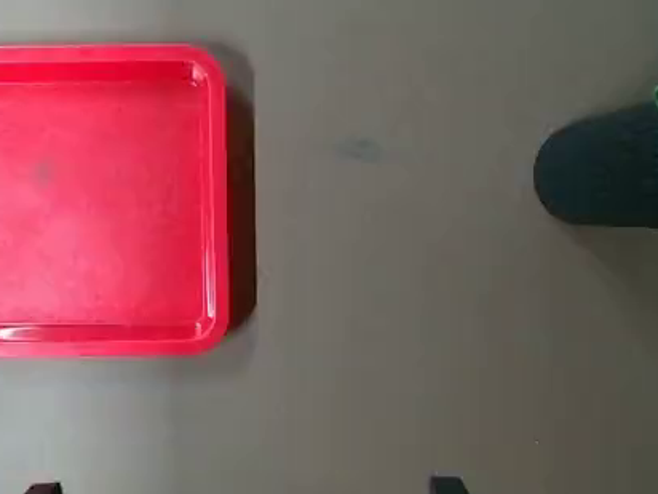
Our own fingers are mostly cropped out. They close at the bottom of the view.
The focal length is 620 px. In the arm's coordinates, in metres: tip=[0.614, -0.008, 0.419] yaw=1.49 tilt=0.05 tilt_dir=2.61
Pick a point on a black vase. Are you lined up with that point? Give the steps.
Black vase: pixel (620, 168)
Going straight down, the gripper lands at: (269, 295)
Offset right in the picture ≈ 0.245 m
Offset up in the picture ≈ 0.102 m
Picture right, in the arm's axes = (cos(yaw), sin(yaw)) = (cos(1.49), sin(1.49)) = (0.081, 0.997)
Picture up, in the arm's axes = (-sin(yaw), cos(yaw)) = (-0.997, 0.081)
Move = offset right × picture right + offset up × picture up = 0.245 × (0.081, 0.997) + 0.102 × (-0.997, 0.081) = (-0.082, 0.253) m
New position = tip + move = (0.614, -0.008) + (-0.082, 0.253) = (0.532, 0.245) m
Distance to move = √((-0.082)² + 0.253²) = 0.266 m
Lined up (within 0.02 m)? 0.266 ≥ 0.02, so no
